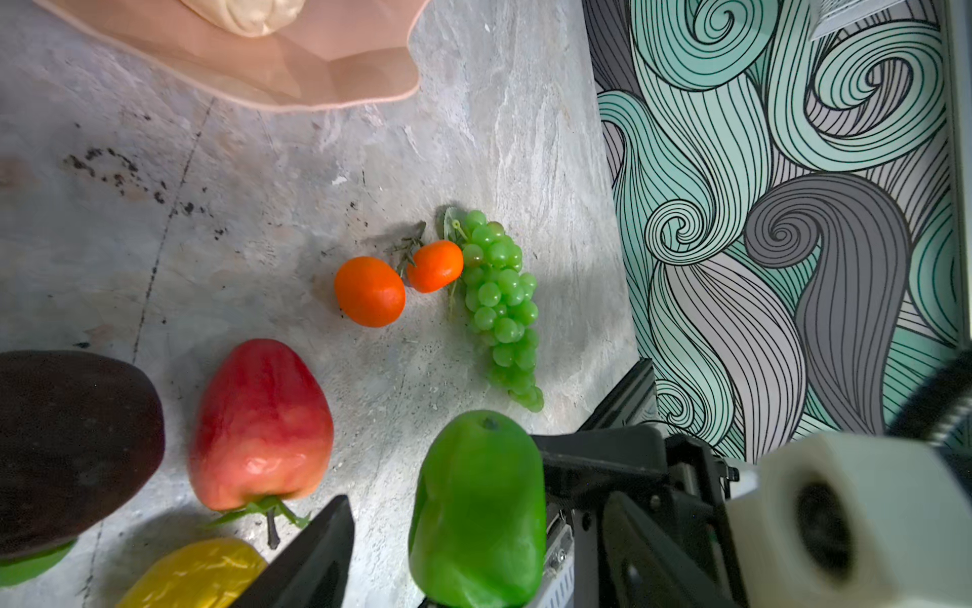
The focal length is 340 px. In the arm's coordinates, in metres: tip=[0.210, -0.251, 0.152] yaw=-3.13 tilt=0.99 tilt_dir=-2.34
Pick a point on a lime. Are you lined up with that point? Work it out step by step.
Lime: at (479, 505)
Going straight down, the gripper lands at: (451, 501)
Gap right in the picture ≈ 0.006 m
Gap up in the picture ≈ -0.001 m
Picture right, in the arm's axes = (cos(yaw), sin(yaw)) = (cos(-3.13), sin(-3.13)) = (-1.000, -0.012)
Picture up, in the arm's axes = (-sin(yaw), cos(yaw)) = (0.012, -1.000)
Move = gap right × picture right + gap up × picture up = 0.006 × (-1.000, -0.012) + (-0.001) × (0.012, -1.000) = (-0.006, 0.001) m
Target = tip + move = (0.210, -0.251) + (-0.006, 0.001) = (0.204, -0.250) m
Length of the move = √((-0.006)² + 0.001²) = 0.006 m
Lined up (within 0.02 m)? 0.006 < 0.02, so yes
